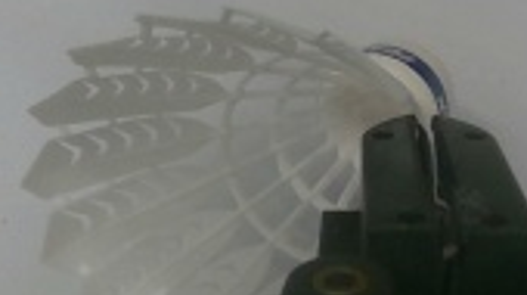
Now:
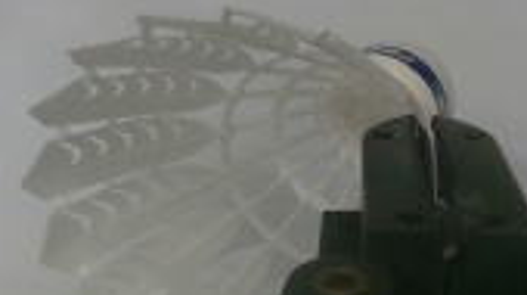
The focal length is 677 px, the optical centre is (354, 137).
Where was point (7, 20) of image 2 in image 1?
out of view
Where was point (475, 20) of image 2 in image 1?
out of view
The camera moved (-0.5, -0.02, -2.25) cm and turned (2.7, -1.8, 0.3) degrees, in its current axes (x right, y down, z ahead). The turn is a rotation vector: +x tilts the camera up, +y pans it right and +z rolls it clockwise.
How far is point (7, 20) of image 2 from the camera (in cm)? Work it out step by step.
Same point in image 1: out of view, so can't triangulate
Depth ≈ 21.1 cm
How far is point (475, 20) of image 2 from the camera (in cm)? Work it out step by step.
Same point in image 1: out of view, so can't triangulate
Depth ≈ 22.6 cm
